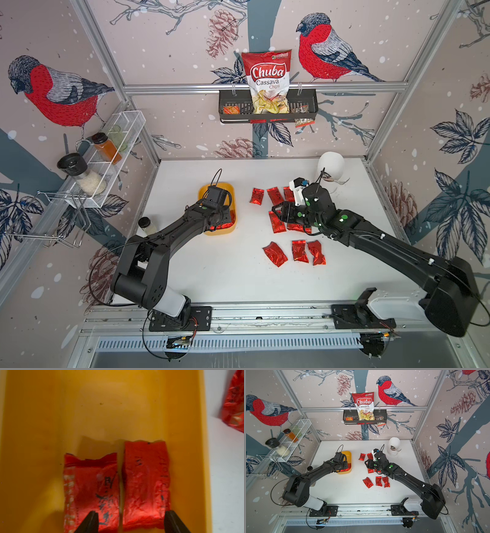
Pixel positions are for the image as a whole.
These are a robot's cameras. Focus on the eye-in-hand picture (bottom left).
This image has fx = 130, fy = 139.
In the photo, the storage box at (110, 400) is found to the left of the gripper.
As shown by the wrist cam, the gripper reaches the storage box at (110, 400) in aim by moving up.
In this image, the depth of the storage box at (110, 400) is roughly 17 cm.
